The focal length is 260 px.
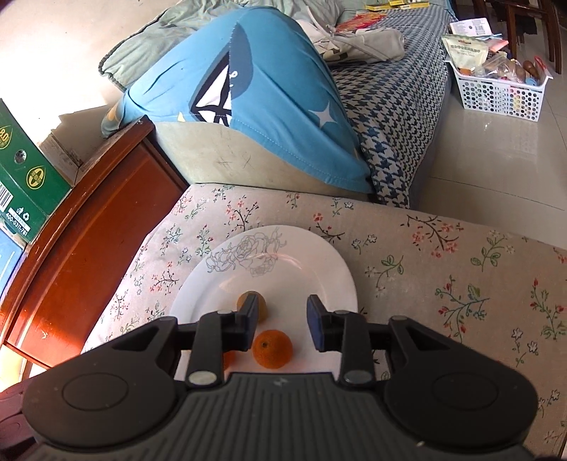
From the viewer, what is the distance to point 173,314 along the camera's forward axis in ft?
0.89

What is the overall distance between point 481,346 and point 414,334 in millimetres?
126

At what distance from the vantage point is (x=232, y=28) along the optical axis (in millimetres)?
170

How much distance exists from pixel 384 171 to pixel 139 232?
39.9 cm

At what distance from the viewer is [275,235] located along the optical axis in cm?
27.2

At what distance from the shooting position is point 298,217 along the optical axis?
0.923ft

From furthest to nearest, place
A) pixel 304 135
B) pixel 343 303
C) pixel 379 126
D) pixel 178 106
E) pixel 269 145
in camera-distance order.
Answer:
pixel 379 126 → pixel 178 106 → pixel 269 145 → pixel 304 135 → pixel 343 303

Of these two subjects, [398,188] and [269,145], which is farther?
[398,188]

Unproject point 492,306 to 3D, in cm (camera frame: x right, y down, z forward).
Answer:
(16.0, 5.2, 14.6)

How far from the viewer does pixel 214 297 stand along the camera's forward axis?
272 millimetres

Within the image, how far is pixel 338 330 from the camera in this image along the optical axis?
0.09m

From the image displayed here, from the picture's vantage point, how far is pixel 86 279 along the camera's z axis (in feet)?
1.14

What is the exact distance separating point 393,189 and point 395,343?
0.956ft

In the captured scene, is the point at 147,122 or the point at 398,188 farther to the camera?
the point at 147,122

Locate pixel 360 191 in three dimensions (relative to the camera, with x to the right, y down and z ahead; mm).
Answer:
(94, -54, 292)

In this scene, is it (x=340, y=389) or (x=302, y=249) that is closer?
(x=340, y=389)

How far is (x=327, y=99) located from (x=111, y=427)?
0.846 feet

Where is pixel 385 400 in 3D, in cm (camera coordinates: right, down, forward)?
(2.3, 3.6, 4.6)

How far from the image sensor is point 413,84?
0.42 m

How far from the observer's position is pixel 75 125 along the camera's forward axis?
53.9 centimetres

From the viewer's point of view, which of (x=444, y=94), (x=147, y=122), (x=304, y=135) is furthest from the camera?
(x=444, y=94)

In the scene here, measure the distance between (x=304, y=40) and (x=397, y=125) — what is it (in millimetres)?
255

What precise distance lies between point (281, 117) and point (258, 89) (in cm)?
3.4
